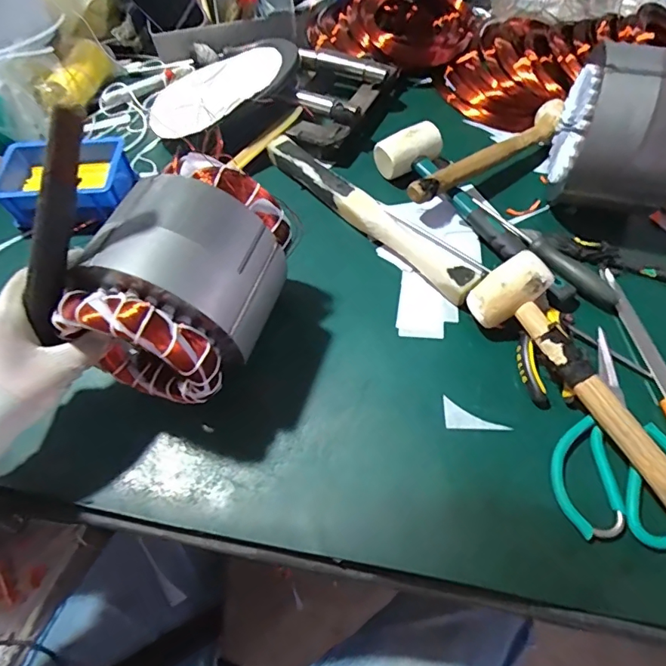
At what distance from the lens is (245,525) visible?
377 mm

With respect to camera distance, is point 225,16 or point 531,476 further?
point 225,16

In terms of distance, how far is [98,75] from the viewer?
25.37 inches

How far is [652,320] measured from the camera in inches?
18.55

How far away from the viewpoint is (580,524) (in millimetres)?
365

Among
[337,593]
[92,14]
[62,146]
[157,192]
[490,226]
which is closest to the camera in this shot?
[62,146]

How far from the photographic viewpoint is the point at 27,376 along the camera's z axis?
0.338 m

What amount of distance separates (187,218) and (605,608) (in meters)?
0.428

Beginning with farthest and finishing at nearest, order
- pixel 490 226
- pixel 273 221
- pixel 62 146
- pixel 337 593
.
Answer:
pixel 337 593 → pixel 490 226 → pixel 273 221 → pixel 62 146

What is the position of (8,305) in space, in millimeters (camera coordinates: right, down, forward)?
(-235, -20, 336)

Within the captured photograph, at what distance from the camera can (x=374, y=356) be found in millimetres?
459

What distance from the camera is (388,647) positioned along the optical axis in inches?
19.10

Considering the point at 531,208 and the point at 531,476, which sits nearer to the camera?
the point at 531,476

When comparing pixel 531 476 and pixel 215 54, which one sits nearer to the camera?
pixel 531 476

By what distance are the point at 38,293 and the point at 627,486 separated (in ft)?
1.574

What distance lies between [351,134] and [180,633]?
63.6 centimetres

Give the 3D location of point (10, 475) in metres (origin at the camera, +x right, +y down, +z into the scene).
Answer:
(-0.280, 0.124, 0.404)

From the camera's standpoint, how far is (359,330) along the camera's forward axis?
477 mm

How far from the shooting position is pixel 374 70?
0.632 metres

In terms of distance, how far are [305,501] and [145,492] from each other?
0.137 metres

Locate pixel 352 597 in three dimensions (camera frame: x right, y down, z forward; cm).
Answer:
(4.2, 57.1, 100.2)

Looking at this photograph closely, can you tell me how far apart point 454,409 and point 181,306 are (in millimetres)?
253

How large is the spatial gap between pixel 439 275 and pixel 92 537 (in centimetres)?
59.8
